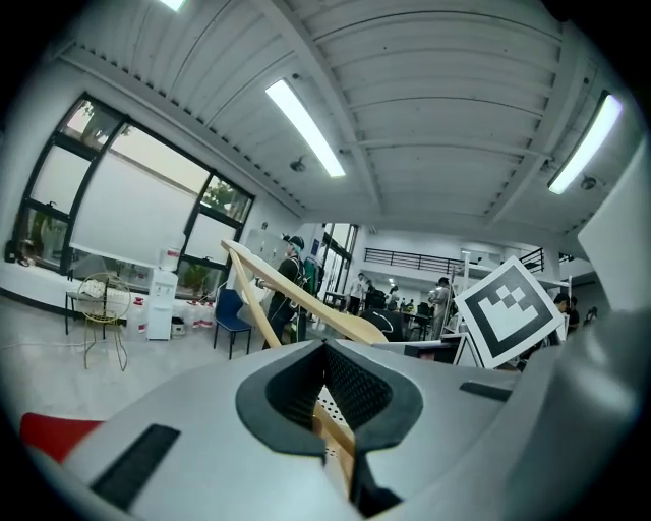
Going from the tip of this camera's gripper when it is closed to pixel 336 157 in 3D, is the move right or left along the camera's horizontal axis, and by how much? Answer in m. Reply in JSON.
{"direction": "right", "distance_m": 0.114}

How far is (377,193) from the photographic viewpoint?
7.556ft

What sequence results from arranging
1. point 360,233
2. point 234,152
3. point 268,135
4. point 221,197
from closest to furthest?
point 268,135 < point 234,152 < point 221,197 < point 360,233

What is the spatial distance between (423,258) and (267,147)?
15.090ft

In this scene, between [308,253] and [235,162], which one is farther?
[308,253]

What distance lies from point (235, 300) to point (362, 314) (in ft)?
6.121

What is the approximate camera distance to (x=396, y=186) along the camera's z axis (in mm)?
2149

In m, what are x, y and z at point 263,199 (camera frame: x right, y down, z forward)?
(-1.230, -1.272, 2.879)

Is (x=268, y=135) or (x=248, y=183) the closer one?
(x=268, y=135)

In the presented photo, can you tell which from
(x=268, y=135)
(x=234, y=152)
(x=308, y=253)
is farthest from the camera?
(x=308, y=253)

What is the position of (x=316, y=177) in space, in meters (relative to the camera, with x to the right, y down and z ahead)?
(-0.138, -1.458, 2.440)

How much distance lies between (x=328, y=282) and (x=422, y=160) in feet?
12.329

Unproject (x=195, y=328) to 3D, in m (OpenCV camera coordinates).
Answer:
(-1.885, 0.956, 1.772)

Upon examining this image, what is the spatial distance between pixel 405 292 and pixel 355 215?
2886 mm

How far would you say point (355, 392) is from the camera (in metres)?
0.074

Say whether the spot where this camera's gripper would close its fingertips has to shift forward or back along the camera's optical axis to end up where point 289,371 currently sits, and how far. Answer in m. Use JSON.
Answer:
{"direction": "back", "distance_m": 0.034}

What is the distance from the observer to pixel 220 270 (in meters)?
2.588

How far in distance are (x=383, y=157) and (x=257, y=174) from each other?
2133 mm

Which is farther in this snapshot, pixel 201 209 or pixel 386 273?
pixel 386 273

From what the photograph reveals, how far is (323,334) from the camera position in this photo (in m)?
3.053

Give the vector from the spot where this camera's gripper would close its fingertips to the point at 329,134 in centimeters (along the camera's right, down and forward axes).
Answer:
(4.2, -159.3, 143.5)

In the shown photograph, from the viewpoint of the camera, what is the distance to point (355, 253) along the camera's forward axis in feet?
15.637

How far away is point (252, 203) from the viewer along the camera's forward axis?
2.843 metres

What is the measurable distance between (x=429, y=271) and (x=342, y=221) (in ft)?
9.660

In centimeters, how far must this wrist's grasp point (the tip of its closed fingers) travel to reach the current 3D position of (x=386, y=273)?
465.5

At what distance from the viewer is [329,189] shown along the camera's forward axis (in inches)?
107.16

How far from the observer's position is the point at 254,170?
2.385m
